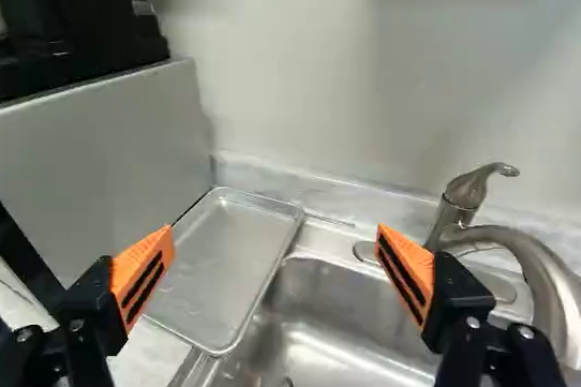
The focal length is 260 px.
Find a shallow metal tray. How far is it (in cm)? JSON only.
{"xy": [233, 238], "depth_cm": 52.7}
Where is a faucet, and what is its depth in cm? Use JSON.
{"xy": [561, 324], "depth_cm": 19.9}
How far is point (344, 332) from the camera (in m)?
0.523
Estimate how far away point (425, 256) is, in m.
0.141
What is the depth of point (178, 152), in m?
0.491
